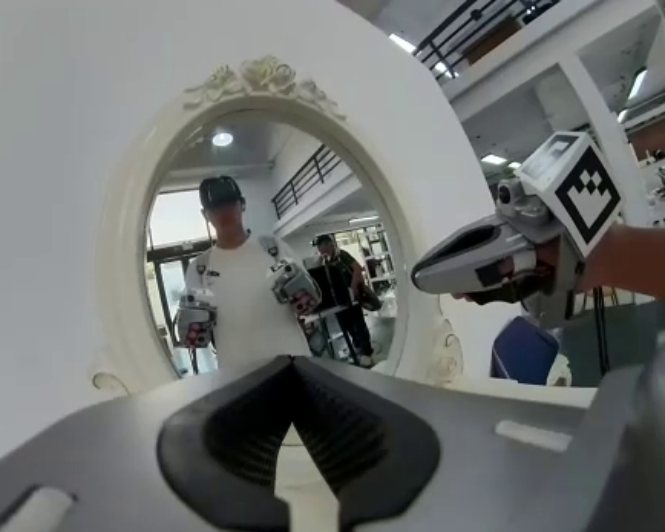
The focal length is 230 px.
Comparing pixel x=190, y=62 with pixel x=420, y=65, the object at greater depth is pixel x=420, y=65.
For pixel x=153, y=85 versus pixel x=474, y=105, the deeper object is pixel x=474, y=105.
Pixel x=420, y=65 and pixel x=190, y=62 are 43.4 inches apart.
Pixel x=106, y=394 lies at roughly 6.4 inches from the camera.
